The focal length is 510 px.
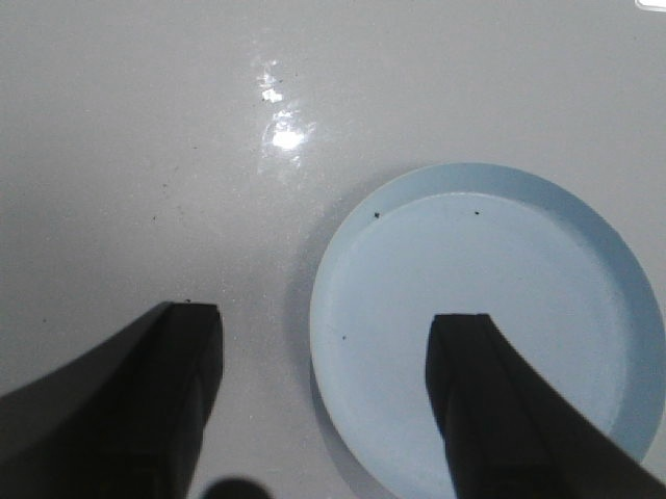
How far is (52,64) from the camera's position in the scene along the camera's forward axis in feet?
1.070

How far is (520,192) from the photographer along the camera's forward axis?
30.8 centimetres

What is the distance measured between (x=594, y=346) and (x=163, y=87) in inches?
11.69

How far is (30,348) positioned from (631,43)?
42.2cm

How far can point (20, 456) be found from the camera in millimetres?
63

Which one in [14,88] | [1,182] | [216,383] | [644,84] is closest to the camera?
[216,383]

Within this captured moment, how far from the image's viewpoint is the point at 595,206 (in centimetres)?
31.3

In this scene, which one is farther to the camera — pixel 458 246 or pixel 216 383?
pixel 458 246

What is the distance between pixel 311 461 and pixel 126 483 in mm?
200

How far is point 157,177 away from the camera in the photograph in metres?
0.303

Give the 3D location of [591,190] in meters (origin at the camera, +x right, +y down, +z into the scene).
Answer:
(0.159, -0.022, 0.317)

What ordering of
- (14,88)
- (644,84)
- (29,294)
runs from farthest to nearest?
1. (644,84)
2. (14,88)
3. (29,294)

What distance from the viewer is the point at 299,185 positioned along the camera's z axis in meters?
0.306

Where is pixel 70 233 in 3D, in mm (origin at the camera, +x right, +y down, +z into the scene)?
(-148, 4, 288)

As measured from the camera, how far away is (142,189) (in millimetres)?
299

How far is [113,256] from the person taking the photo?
0.933 ft

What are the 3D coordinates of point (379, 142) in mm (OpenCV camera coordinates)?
(29, -52, 320)

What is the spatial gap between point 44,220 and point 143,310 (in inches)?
3.10

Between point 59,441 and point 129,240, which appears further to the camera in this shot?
point 129,240

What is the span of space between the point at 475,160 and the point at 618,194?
9.0cm

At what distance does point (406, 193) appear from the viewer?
0.303m

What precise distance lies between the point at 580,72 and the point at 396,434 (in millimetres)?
264
